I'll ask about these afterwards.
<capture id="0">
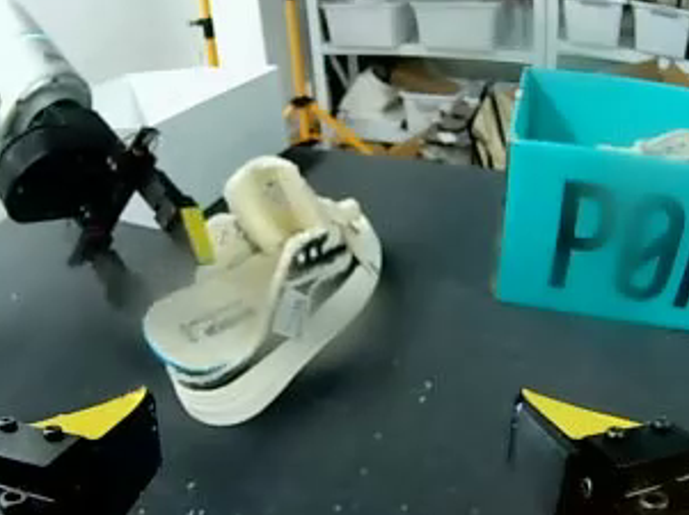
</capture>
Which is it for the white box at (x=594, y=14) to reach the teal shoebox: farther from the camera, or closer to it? closer
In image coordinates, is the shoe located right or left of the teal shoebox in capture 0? left
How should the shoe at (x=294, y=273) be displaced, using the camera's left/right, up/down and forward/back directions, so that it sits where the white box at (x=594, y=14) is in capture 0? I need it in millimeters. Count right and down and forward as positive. [+1167, -984, +1399]
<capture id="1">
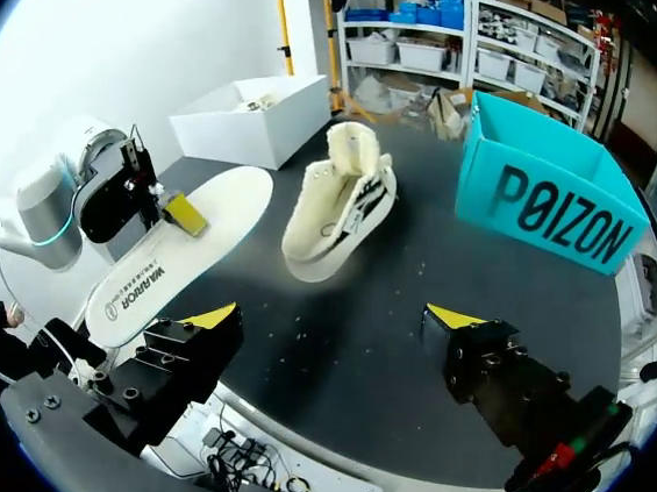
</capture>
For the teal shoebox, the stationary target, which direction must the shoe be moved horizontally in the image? right
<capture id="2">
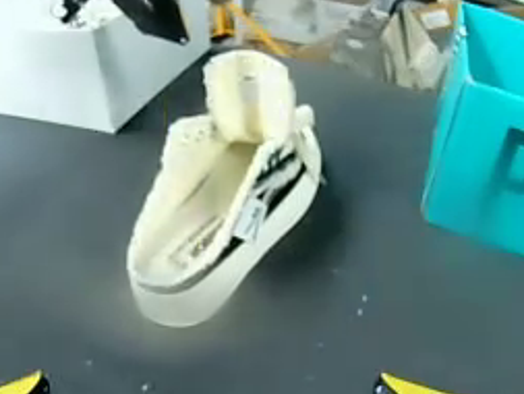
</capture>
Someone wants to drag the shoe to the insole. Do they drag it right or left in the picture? left
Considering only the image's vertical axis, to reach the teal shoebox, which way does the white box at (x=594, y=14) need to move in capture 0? down
